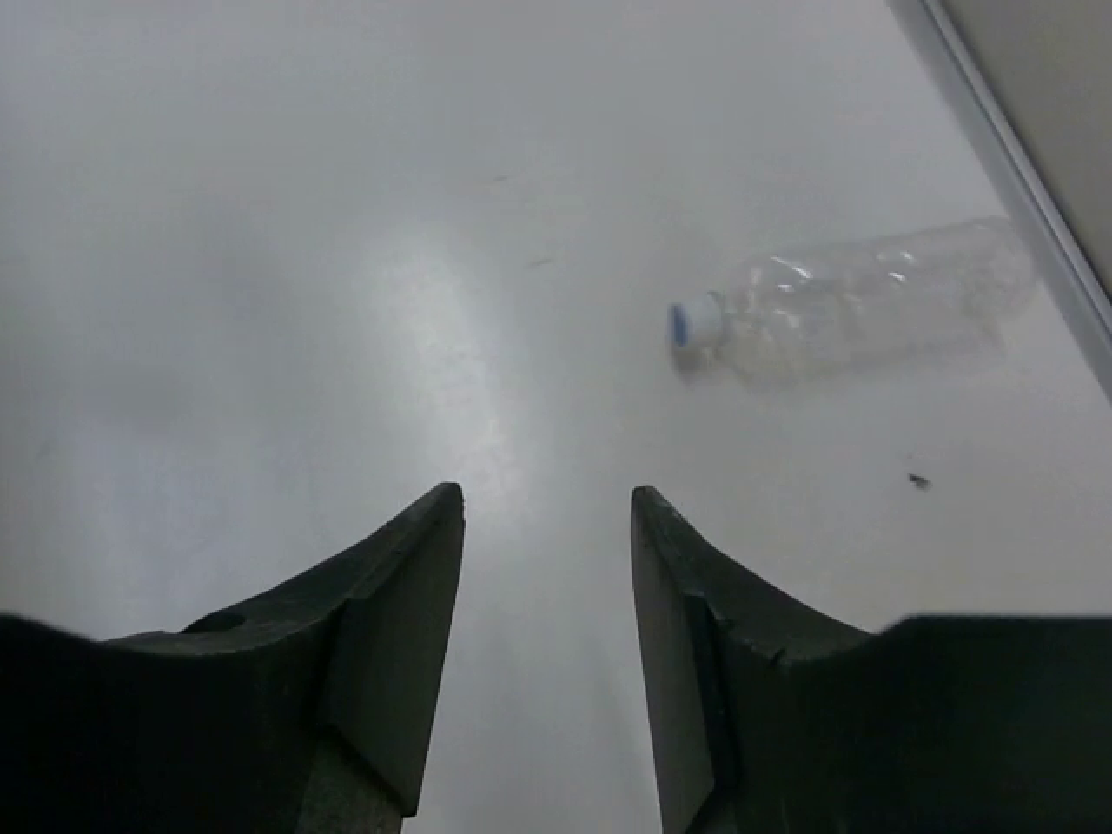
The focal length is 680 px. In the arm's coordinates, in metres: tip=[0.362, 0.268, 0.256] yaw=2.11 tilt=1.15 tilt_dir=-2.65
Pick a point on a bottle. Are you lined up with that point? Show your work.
Bottle: pixel (820, 311)
Where the gripper would land if lowered vertically: (521, 562)
Gap right in the picture ≈ 0.185 m
Gap up in the picture ≈ 0.157 m
Picture right, in the arm's axes = (cos(yaw), sin(yaw)) = (cos(2.11), sin(2.11)) = (-0.513, 0.858)
Picture up, in the arm's axes = (-sin(yaw), cos(yaw)) = (-0.858, -0.513)
Move = gap right * picture right + gap up * picture up = 0.185 * (-0.513, 0.858) + 0.157 * (-0.858, -0.513) = (-0.230, 0.078) m
New position = tip + move = (0.362, 0.268) + (-0.230, 0.078) = (0.132, 0.346) m
Distance to move = sqrt((-0.230)^2 + 0.078^2) = 0.243 m
Lined up (within 0.02 m)? 0.243 >= 0.02, so no
